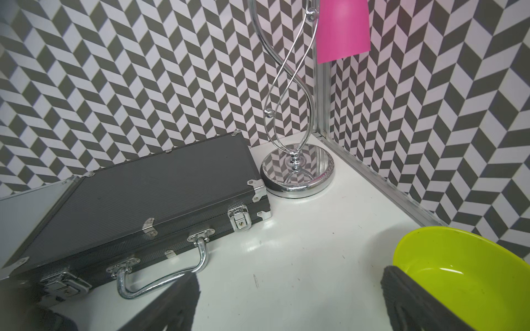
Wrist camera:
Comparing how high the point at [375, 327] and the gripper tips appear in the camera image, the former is lower.
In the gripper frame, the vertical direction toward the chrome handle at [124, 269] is down.
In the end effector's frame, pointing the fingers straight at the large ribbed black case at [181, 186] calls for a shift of 14.9 centimeters left and 7.6 centimeters down.
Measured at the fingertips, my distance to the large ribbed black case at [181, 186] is 26.3 centimeters.
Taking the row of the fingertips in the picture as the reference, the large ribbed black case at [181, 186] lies above it.
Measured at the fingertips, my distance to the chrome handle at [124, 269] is 26.8 centimeters.
